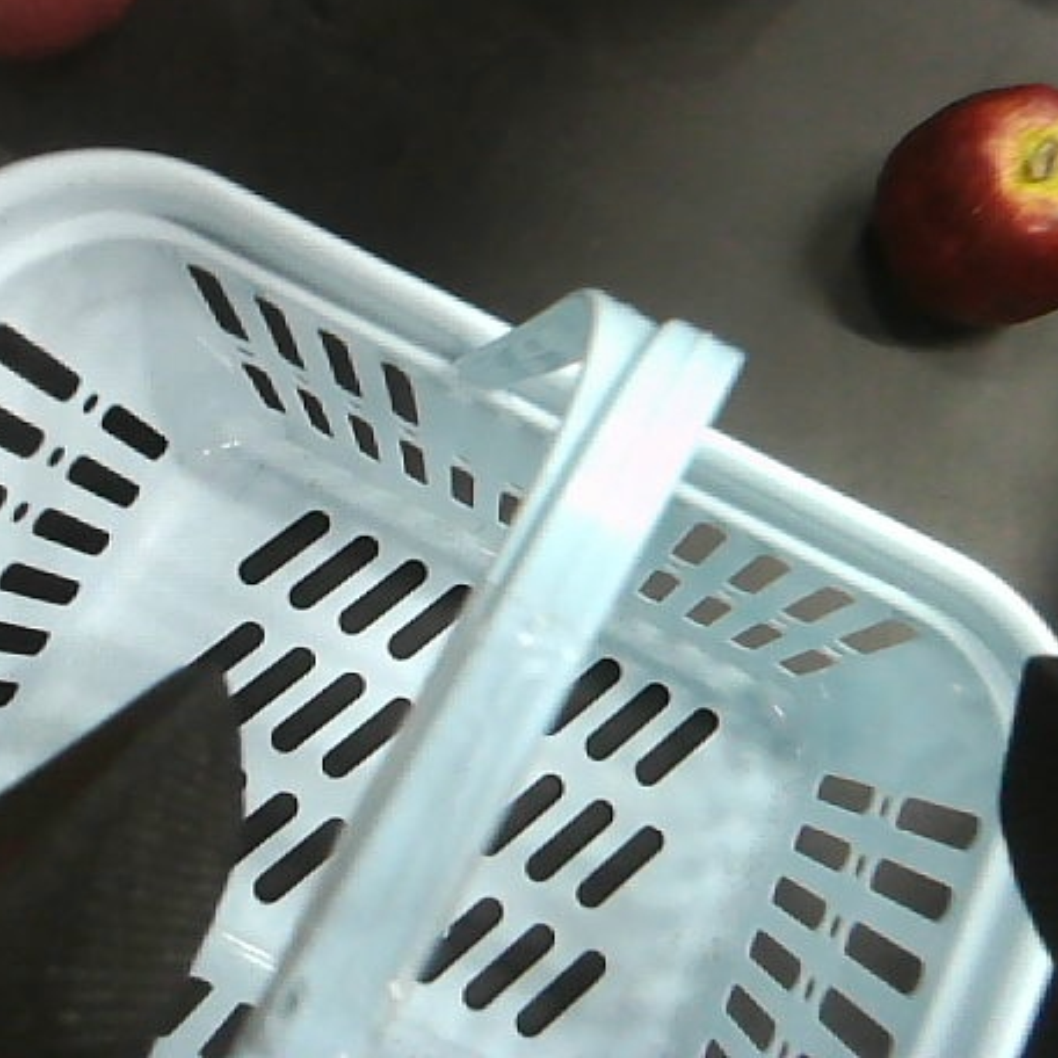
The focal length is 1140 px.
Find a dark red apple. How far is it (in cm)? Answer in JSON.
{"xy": [1001, 200], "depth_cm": 34.8}
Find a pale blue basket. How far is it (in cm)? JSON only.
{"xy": [124, 247], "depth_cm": 26.0}
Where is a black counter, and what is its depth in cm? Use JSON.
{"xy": [680, 131], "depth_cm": 43.1}
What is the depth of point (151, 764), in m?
0.093
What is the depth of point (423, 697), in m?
0.133
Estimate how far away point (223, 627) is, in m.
0.367
